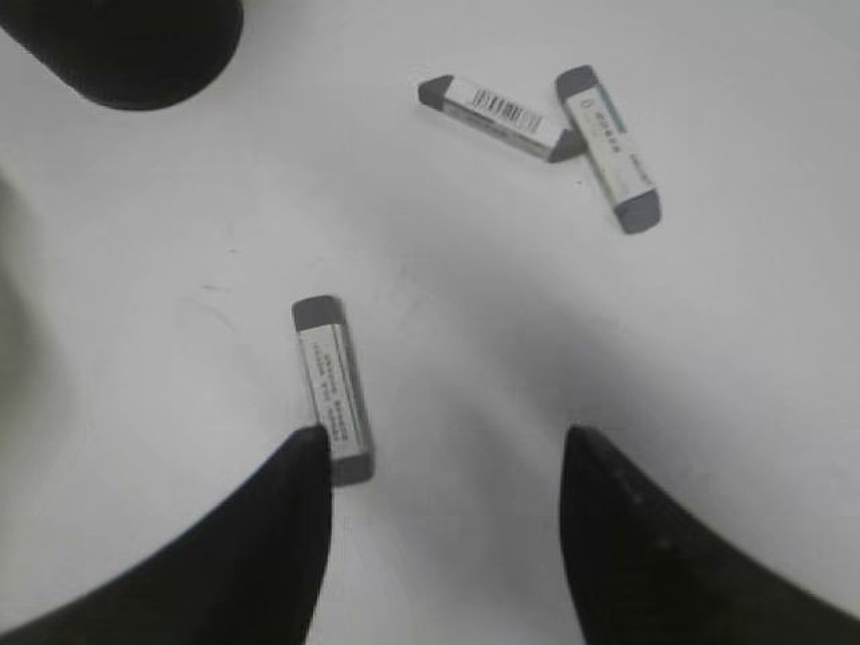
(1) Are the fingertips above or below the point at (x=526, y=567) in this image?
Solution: The fingertips appear above the point at (x=526, y=567) in the image.
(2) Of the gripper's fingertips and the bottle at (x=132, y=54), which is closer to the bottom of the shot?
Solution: The gripper's fingertips are closer to the bottom edge than the bottle at (x=132, y=54).
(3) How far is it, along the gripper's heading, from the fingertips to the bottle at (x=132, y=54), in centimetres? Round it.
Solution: 14 cm in the pointing direction.
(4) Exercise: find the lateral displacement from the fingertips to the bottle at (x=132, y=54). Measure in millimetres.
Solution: Maybe 105 mm left.
